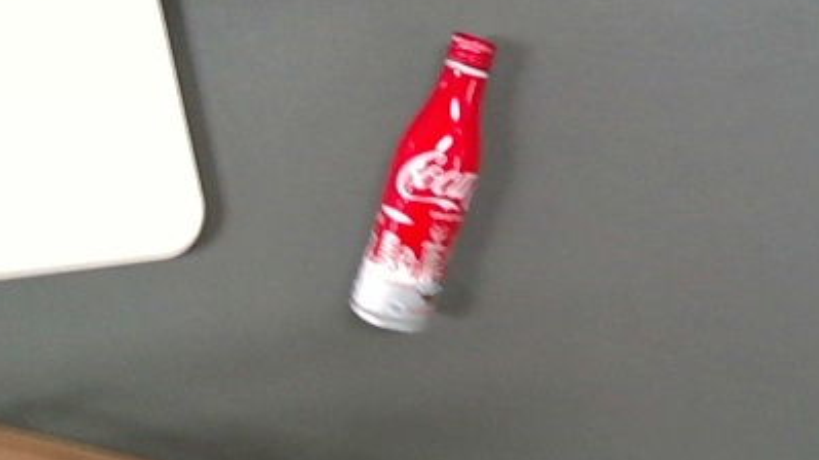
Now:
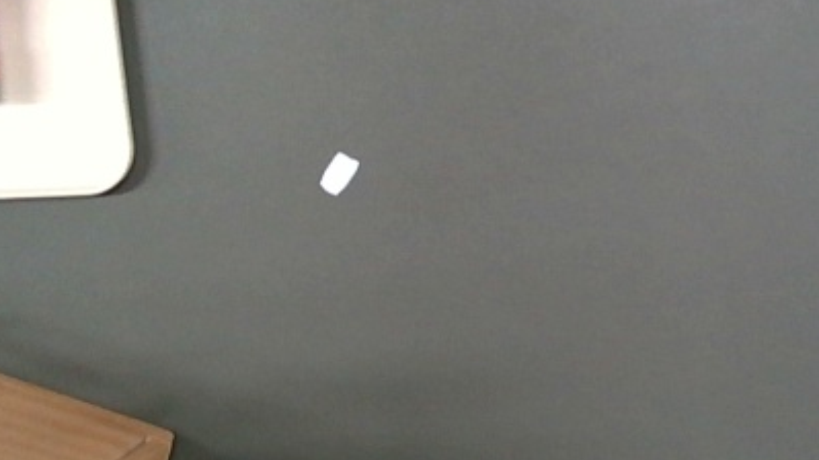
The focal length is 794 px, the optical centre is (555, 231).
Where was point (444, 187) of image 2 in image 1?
[540, 219]
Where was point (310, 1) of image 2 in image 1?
[382, 29]
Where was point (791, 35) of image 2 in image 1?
out of view
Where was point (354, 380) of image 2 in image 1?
[458, 426]
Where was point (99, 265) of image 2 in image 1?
[179, 328]
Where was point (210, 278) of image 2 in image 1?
[298, 332]
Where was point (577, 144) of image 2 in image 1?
[681, 162]
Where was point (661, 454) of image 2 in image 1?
out of view
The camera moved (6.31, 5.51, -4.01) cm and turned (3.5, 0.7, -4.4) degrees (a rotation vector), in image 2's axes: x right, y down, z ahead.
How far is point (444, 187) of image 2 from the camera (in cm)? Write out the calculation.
Match in image 1: (540, 219)
Lens distortion: small
Corrected for the turn = (540, 219) rotated by (-3.5, -0.7, 4.4) degrees = (529, 266)
Shift in x = 529 - 444 = 85 px
Pixels from centre = 529 - 555 = -26 px
Depth = (focal length · move right - pixels from centre · move ahead) / shift = (794 · 6.31 - (-26) · (-4.01)) / 85 = (5010.14 - 104.26) / 85 = 4905.88 / 85 = 57.7 cm
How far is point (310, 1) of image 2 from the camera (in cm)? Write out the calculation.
Match in image 1: (382, 29)
Lens distortion: small
Corrected for the turn = (382, 29) rotated by (-3.5, -0.7, 4.4) degrees = (388, 67)
Shift in x = 388 - 310 = 78 px
Pixels from centre = 388 - 555 = -167 px
Depth = (focal length · move right - pixels from centre · move ahead) / shift = (794 · 6.31 - (-167) · (-4.01)) / 78 = (5010.14 - 669.67) / 78 = 4340.47 / 78 = 55.6 cm
